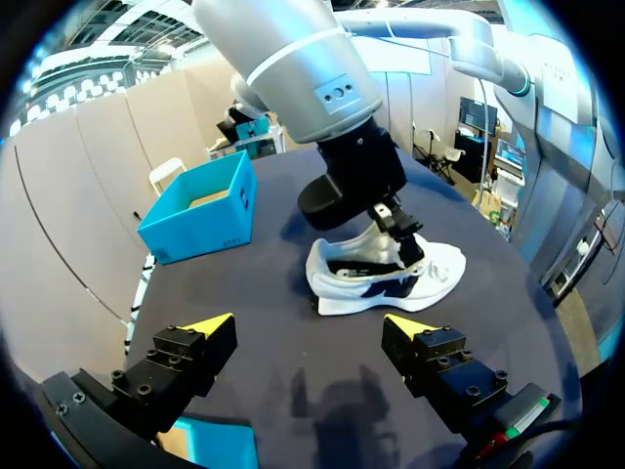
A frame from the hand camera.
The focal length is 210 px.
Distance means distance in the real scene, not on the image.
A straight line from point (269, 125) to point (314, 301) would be 76.6in long.
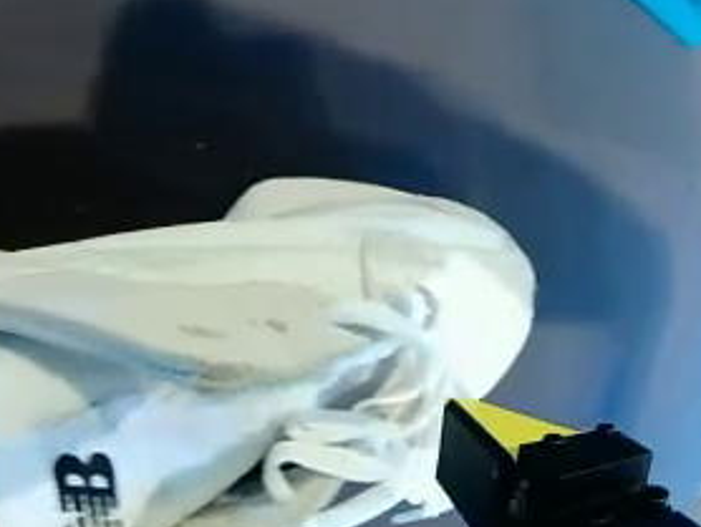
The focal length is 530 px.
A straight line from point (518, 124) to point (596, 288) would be 5.6in long.
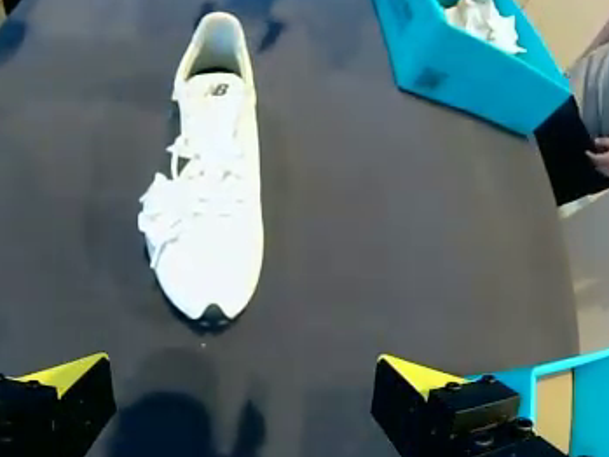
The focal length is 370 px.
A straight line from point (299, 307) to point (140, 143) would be 9.5in long.
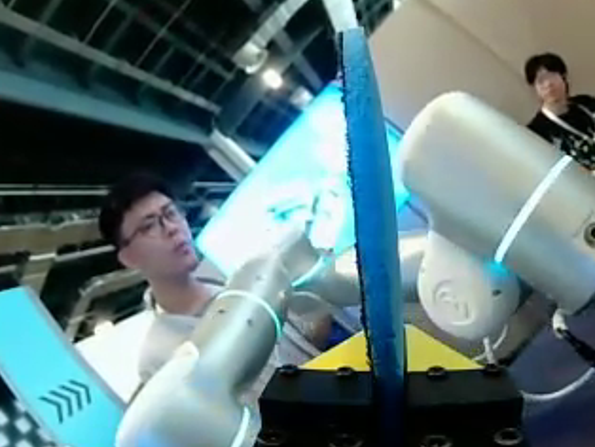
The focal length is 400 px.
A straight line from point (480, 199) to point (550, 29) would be 81.2in long.
